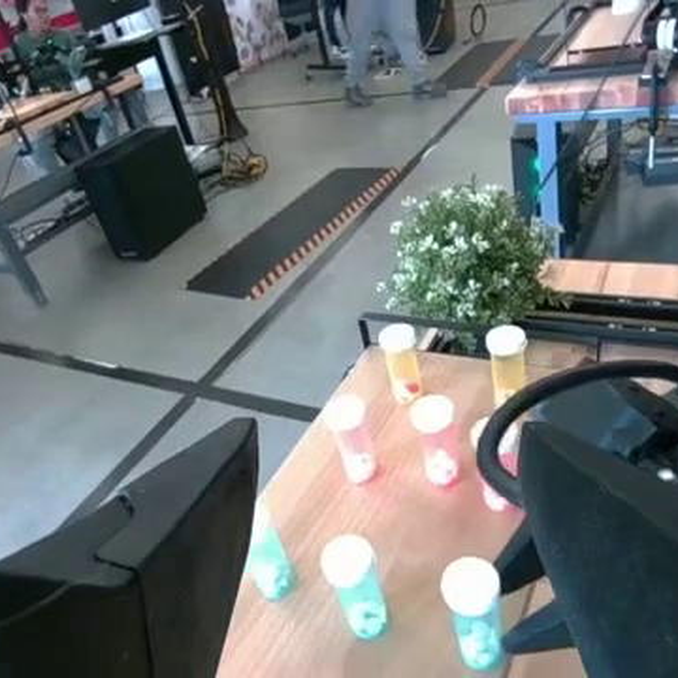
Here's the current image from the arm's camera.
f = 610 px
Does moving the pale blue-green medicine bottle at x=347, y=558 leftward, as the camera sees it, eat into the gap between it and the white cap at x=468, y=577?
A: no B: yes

A: no

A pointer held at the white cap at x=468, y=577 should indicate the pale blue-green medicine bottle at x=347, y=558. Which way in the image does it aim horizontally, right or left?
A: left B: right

A: left

